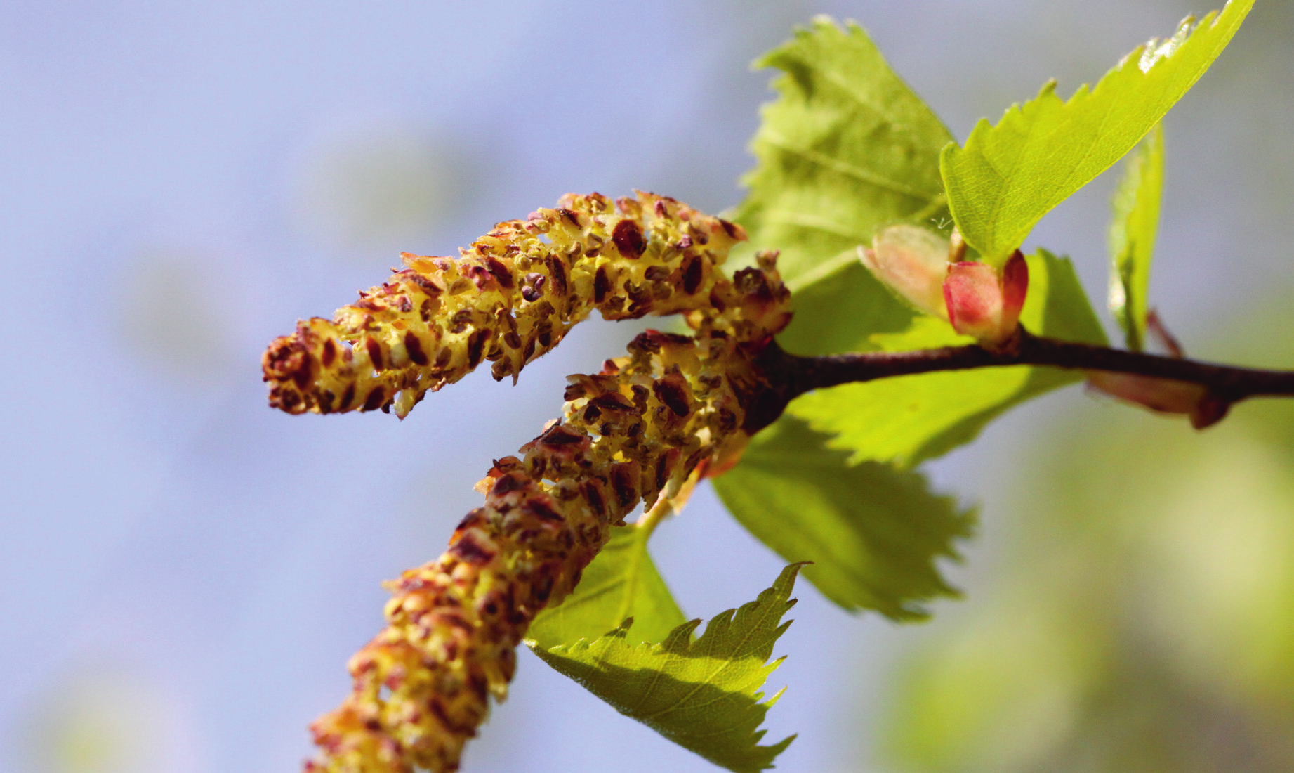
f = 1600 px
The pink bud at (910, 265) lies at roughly 3.8 inches from the camera.
